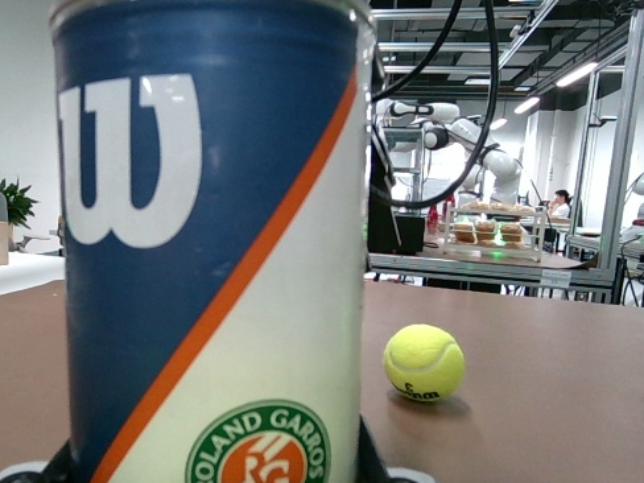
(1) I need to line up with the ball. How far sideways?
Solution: That's 5.8 in to the right.
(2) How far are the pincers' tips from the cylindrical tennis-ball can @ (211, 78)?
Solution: Looks like 4.8 in.
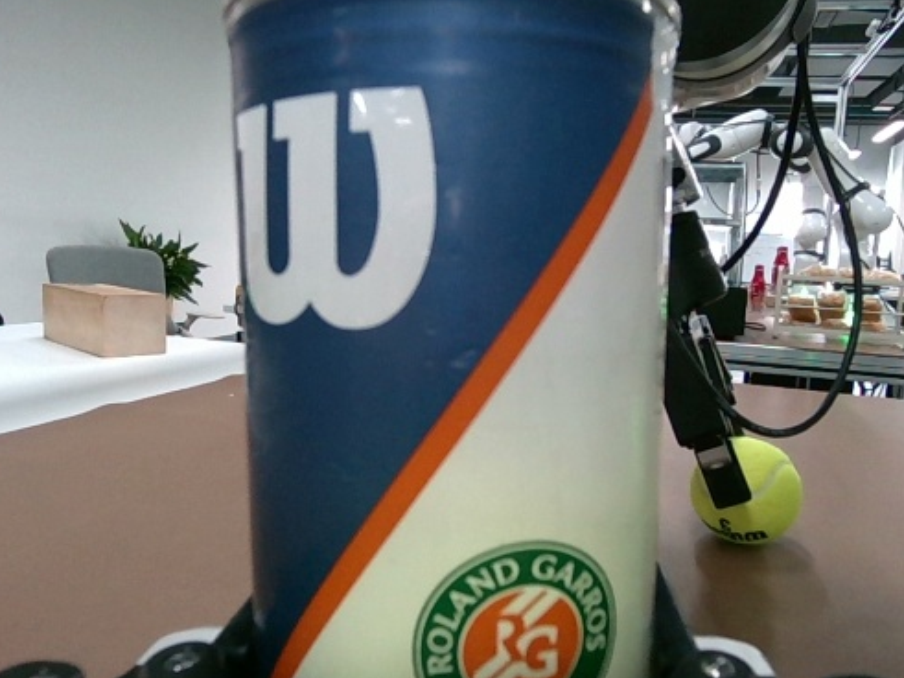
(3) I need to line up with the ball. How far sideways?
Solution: That's 6.0 in to the right.
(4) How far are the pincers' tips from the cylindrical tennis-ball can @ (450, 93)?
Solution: Looks like 4.8 in.
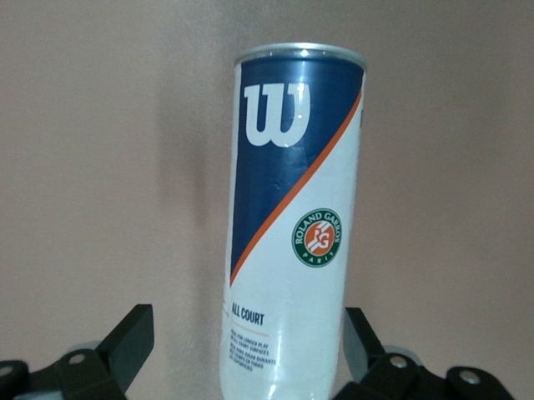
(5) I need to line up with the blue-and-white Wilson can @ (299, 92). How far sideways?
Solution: That's 1.0 in to the right.
